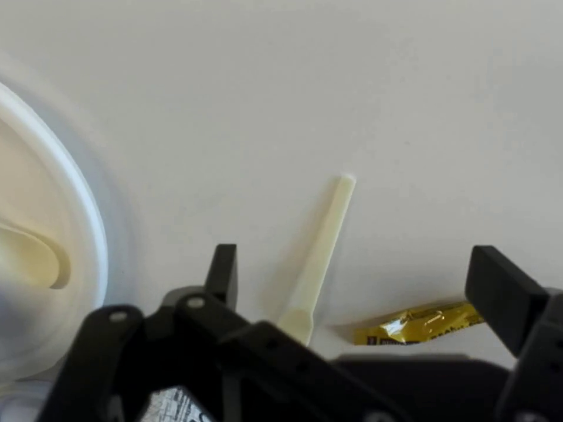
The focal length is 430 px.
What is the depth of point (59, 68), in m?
0.234
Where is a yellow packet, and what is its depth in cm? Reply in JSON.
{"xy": [421, 323], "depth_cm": 27.6}
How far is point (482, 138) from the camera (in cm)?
23.8
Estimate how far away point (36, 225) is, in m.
0.269
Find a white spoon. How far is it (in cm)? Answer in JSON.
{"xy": [19, 249], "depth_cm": 27.0}
